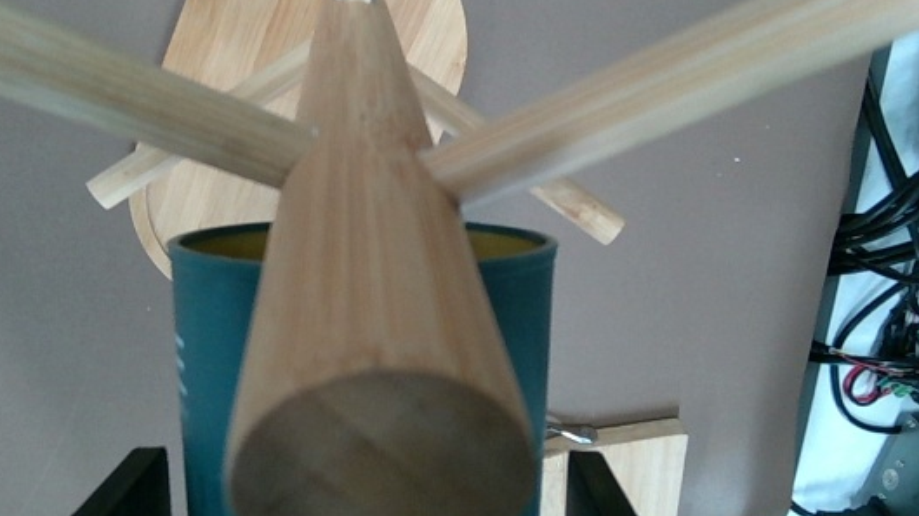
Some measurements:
Q1. Give me the fingertip distance to the dark teal cup @ (218, 410).
A. 6.6 centimeters
B. 13.5 centimeters
A1. A

Q2. How should the TCP move vertically in its camera image, up or down, to point straight at the thick wooden post @ (370, 384)?
A. down
B. up
A2. B

Q3. Tell me the sideways offset of the oval wooden board @ (266, 4) relative to the end effector.
A. 5.4 centimeters right
B. 5.4 centimeters left
A3. B

Q4. Give the along-axis distance from the fingertip plane to the oval wooden board @ (266, 4).
A. 7.3 centimeters
B. 14.7 centimeters
C. 3.6 centimeters
A4. B

